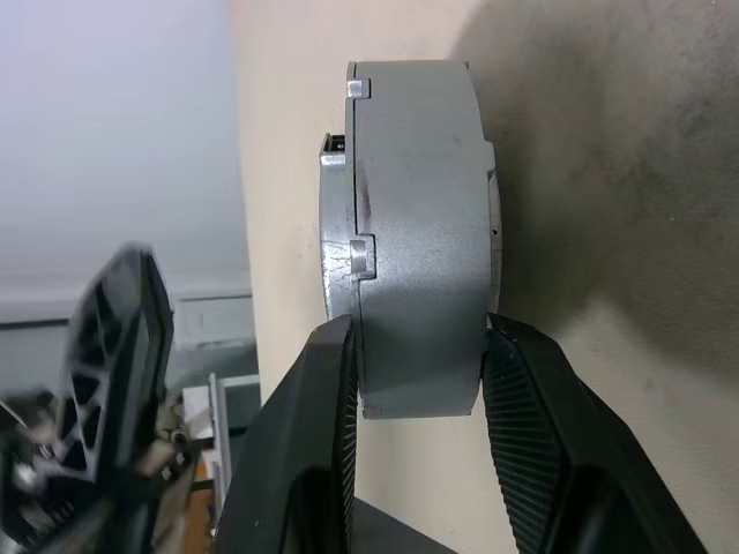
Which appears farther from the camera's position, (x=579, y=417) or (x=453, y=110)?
(x=453, y=110)

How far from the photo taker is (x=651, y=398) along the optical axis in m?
0.095

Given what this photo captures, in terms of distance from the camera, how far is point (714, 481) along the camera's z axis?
0.086 m

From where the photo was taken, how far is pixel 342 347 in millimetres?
77

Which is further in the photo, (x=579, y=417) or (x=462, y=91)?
(x=462, y=91)

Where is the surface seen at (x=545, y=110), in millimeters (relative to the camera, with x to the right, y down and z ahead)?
(46, -42, 114)

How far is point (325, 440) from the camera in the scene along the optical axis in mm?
61

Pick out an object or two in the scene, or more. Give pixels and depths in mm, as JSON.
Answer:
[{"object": "lid", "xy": [416, 232], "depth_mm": 85}, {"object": "motor housing", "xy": [338, 208], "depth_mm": 91}]

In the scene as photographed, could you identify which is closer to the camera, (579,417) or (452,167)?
(579,417)

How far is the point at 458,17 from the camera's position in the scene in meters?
0.144

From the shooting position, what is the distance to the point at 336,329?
3.27 inches

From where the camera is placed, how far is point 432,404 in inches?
3.88

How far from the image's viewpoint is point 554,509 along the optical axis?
6.2 cm

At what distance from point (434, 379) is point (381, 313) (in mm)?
19

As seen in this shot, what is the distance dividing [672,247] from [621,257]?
1.1 centimetres

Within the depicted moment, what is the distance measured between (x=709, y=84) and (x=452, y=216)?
0.165 feet

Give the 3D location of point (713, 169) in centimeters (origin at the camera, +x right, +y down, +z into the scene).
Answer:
(6.2, -1.9, 8.0)

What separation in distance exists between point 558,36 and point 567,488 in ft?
0.331
